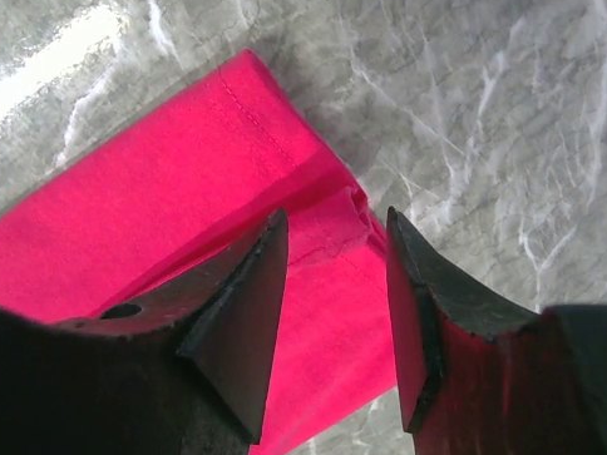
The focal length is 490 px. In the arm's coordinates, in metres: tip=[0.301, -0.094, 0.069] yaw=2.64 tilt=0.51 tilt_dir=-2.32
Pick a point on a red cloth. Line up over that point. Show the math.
Red cloth: at (226, 154)
Going straight down, the gripper lands at: (323, 160)
Gap right in the image ≈ -0.038 m
Gap up in the image ≈ 0.003 m
Image right, in the arm's axes = (cos(yaw), sin(yaw)) = (cos(2.64), sin(2.64)) = (-0.877, 0.481)
Image up, in the arm's axes = (-sin(yaw), cos(yaw)) = (-0.481, -0.877)
Move = gap right × image right + gap up × image up = -0.038 × (-0.877, 0.481) + 0.003 × (-0.481, -0.877) = (0.032, -0.021) m
Goal = tip + move = (0.301, -0.094) + (0.032, -0.021) = (0.333, -0.115) m
Length of the move = √(0.032² + (-0.021)²) = 0.038 m
Lined up before moving (within 0.02 m)? 0.038 ≥ 0.02, so no
